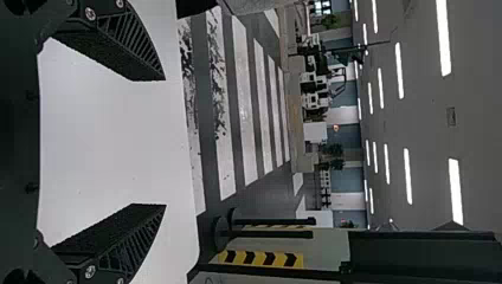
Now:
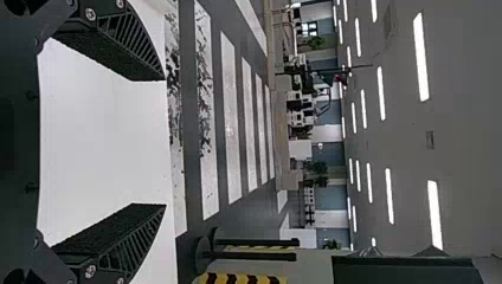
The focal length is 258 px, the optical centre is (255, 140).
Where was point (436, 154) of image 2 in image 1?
[458, 131]
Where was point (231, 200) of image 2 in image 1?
[247, 182]
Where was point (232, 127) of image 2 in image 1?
[246, 109]
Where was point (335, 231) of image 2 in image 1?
[352, 213]
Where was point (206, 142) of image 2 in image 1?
[221, 125]
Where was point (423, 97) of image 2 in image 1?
[444, 72]
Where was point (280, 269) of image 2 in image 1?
[296, 246]
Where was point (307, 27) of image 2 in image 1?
[320, 5]
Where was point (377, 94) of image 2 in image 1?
[394, 71]
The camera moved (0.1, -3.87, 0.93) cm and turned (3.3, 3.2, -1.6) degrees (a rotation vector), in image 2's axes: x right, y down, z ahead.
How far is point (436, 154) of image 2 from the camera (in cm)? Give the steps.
Same point in image 1: (458, 131)
Lens distortion: small
Without the rotation = (458, 131) rotated by (-3.3, -3.2, 1.6) degrees = (436, 151)
Parallax in y = 151 − 154 = -3 px, too small to triangulate
Depth by eye ≈ 349.9 cm
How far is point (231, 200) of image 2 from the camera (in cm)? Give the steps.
Same point in image 1: (247, 182)
Lens distortion: small
Without the rotation = (247, 182) rotated by (-3.3, -3.2, 1.6) degrees = (231, 197)
Parallax in y = 197 − 200 = -3 px, too small to triangulate
Depth by eye ≈ 333.0 cm
